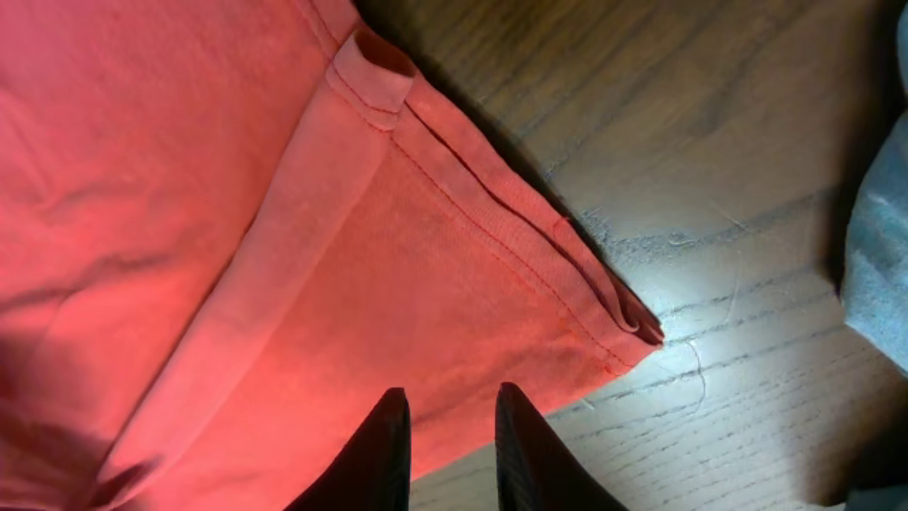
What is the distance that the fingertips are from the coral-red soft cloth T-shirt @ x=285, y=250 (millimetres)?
133

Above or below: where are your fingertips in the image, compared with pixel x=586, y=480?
above

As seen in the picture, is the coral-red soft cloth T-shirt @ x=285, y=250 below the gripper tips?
no

